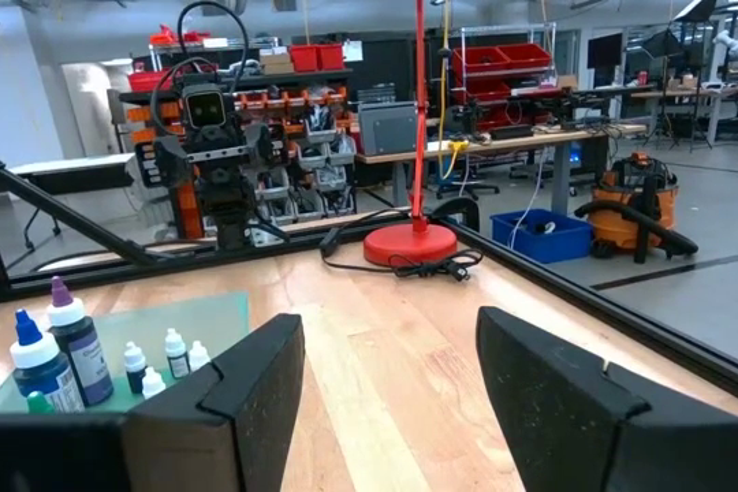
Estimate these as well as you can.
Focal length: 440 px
Input: by how far is the dark food coloring bottle at x=71, y=330 above or below the gripper axis in the wrist cam image
No need to be exact.
Output: 5 in down
Input: distance left right from fingers to the dark food coloring bottle at x=71, y=330? No need to be exact.
Output: 9 in left
Input: How far does the hand have to reach forward to get level with the dark food coloring bottle at x=71, y=330? No need to be exact.
Output: 9 in
